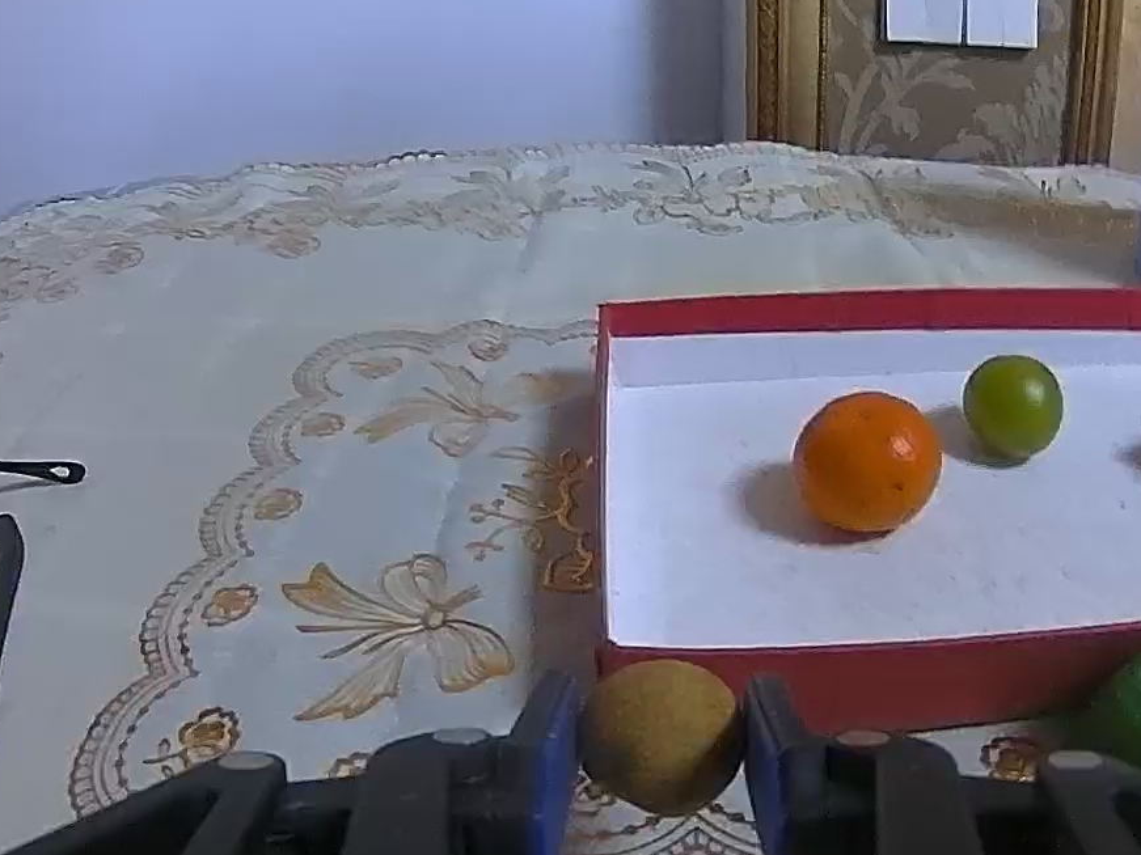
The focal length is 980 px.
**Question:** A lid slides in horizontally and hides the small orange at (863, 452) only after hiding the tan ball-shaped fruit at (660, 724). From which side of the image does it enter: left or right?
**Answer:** left

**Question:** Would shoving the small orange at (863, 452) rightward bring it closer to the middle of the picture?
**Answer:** no

